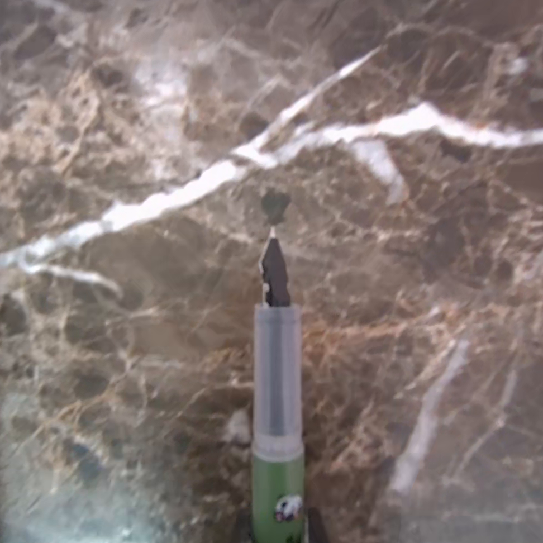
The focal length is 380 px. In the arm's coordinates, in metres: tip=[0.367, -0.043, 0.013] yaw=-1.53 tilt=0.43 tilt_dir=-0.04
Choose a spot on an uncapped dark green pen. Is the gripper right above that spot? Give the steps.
Uncapped dark green pen: at (277, 475)
Where the gripper would land: (291, 505)
Error right in the image ~ -0.003 m
Error up in the image ~ 0.014 m
Image right, in the arm's axes = (cos(yaw), sin(yaw)) = (cos(-1.53), sin(-1.53)) = (0.041, -0.999)
Image up, in the arm's axes = (-sin(yaw), cos(yaw)) = (0.999, 0.041)
Move = error right * image right + error up * image up = -0.003 * (0.041, -0.999) + 0.014 * (0.999, 0.041) = (0.014, 0.004) m
New position = tip + move = (0.367, -0.043) + (0.014, 0.004) = (0.381, -0.039) m
Distance to move = sqrt(0.014**2 + 0.004**2) = 0.015 m
Lined up (within 0.02 m)? 0.015 < 0.02, so yes
